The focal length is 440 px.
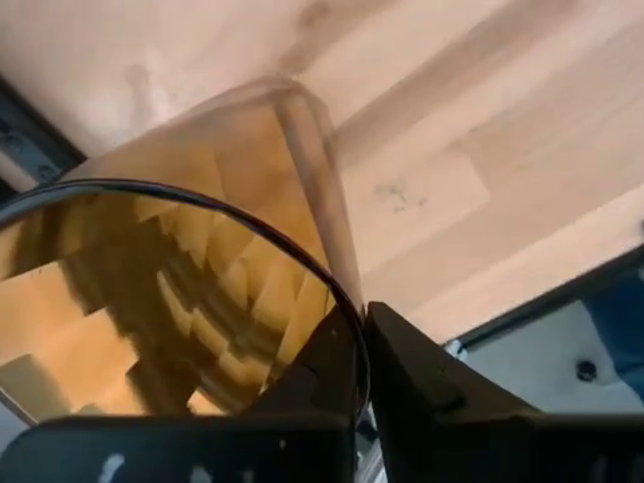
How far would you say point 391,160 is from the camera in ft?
0.853

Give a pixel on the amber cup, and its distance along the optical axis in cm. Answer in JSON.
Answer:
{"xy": [157, 295], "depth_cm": 15.0}

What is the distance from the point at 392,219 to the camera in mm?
281

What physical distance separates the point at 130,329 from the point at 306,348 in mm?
88

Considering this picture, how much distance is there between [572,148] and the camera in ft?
0.847

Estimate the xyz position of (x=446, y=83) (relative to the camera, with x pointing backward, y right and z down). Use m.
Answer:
(-0.237, 0.068, -0.086)

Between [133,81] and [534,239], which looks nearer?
[133,81]

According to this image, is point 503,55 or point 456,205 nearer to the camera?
point 503,55

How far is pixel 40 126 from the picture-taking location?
23.5 centimetres

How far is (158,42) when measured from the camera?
0.732 ft

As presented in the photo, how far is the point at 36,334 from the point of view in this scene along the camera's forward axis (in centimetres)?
11.9

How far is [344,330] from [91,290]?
0.295 feet

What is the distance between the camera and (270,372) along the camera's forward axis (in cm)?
14.2

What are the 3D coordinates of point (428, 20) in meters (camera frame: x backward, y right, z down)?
(-0.221, 0.054, -0.113)

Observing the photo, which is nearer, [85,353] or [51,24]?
[85,353]

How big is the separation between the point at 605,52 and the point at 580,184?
3.03 inches

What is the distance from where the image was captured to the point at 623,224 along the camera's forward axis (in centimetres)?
28.6

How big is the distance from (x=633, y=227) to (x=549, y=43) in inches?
5.62
